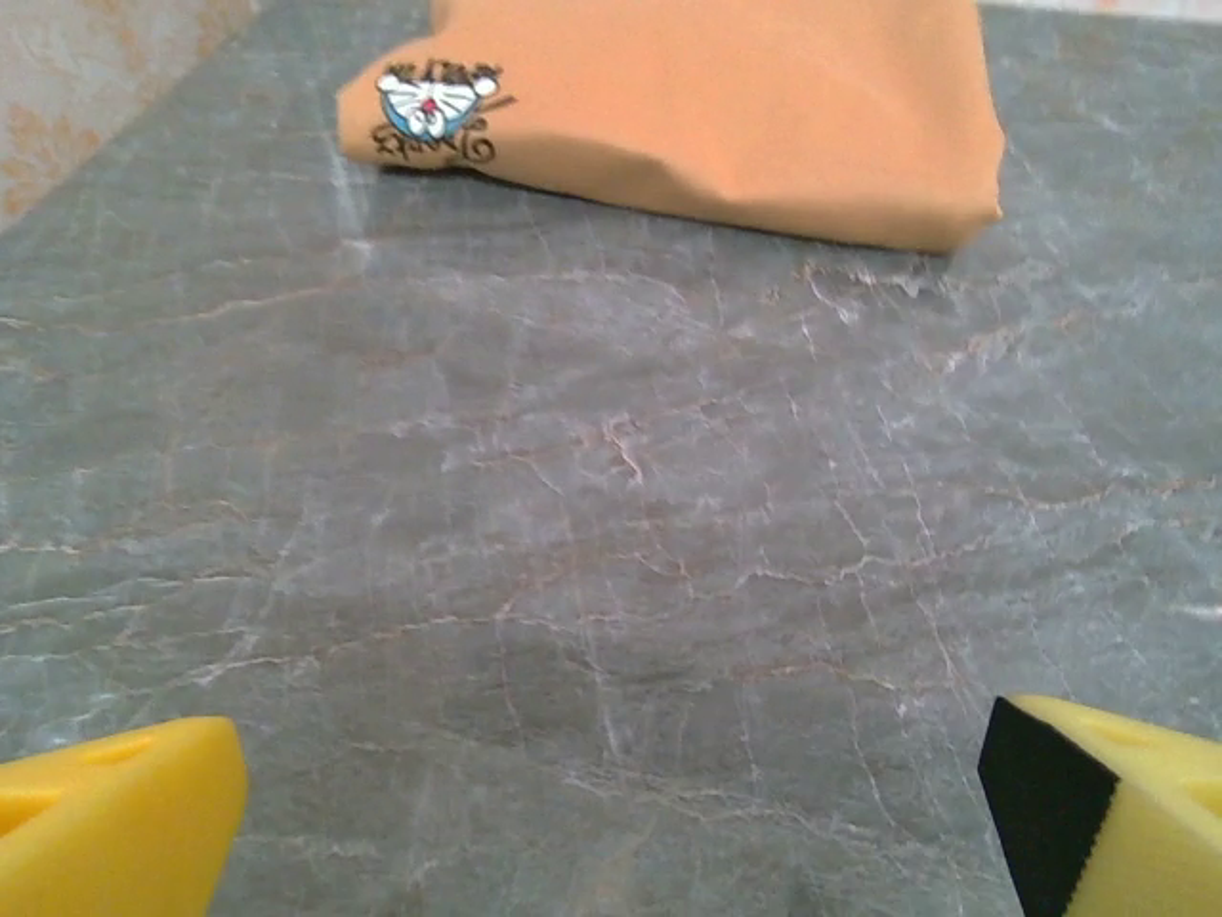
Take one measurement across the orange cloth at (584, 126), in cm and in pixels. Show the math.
True size ≈ 21.1 cm
Edge pixels: (338, 126), (999, 126)
Size in the image = 999 − 338 = 661 px
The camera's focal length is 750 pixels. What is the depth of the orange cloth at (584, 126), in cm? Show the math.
Depth = focal length × true size ÷ size in the image = 750 × 21.1 ÷ 661 = 23.9 cm
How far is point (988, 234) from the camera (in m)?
0.247
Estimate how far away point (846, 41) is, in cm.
26.0
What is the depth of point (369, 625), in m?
0.165
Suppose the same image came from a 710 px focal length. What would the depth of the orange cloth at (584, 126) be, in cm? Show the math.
Depth = focal length × true size ÷ size in the image = 710 × 21.1 ÷ 661 = 22.7 cm
